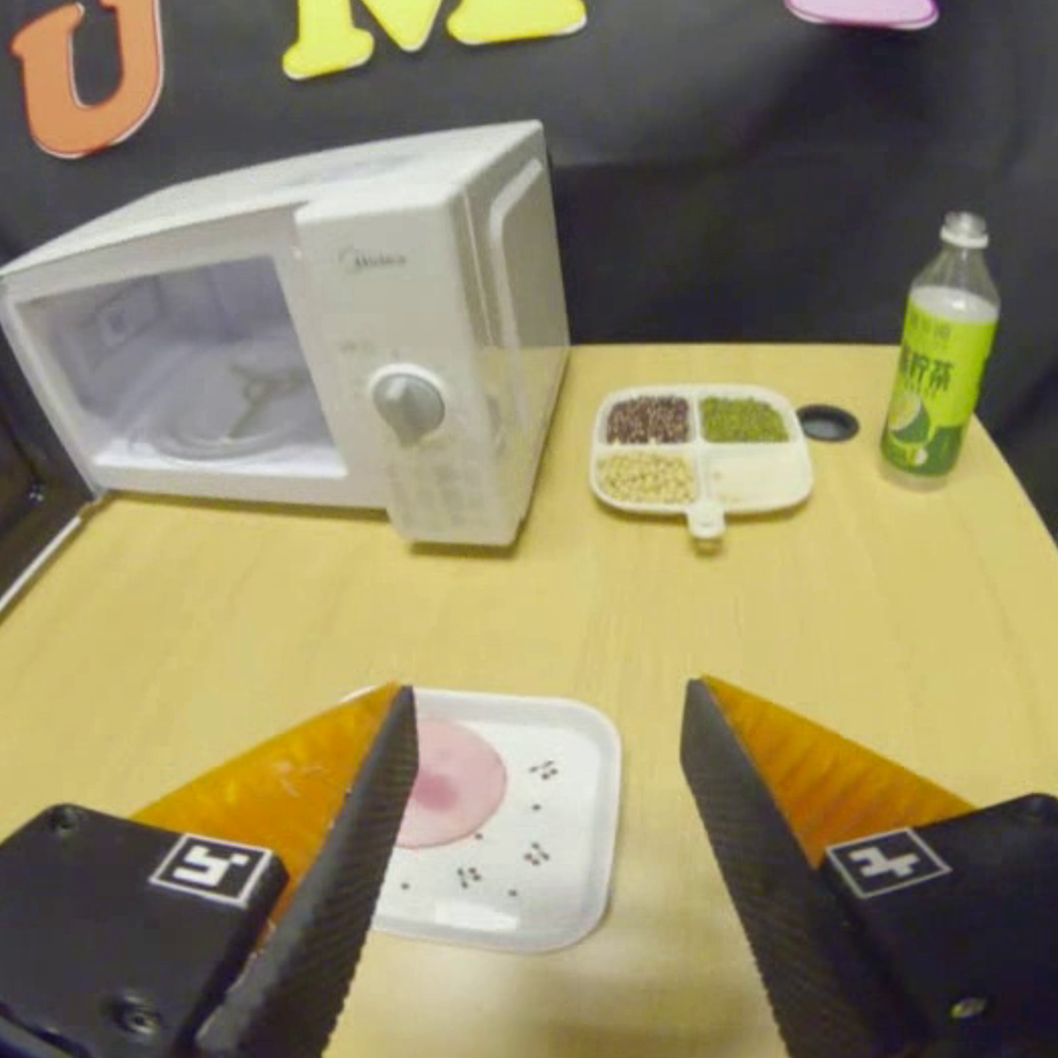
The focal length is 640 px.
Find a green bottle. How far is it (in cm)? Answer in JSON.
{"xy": [951, 318], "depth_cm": 33.3}
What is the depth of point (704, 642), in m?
0.330
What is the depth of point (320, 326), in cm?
32.0
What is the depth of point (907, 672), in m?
0.281
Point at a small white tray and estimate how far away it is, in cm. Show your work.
Pixel: (753, 474)
Edges: (589, 462), (810, 462)
Apparent span = 810 - 589 = 221 px
Actual span ~ 16.2 cm
Distance from the camera = focal length * actual span / apparent span = 640 * 16.2 / 221 = 46.9 cm
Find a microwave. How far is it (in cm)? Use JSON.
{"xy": [340, 353], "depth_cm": 32.5}
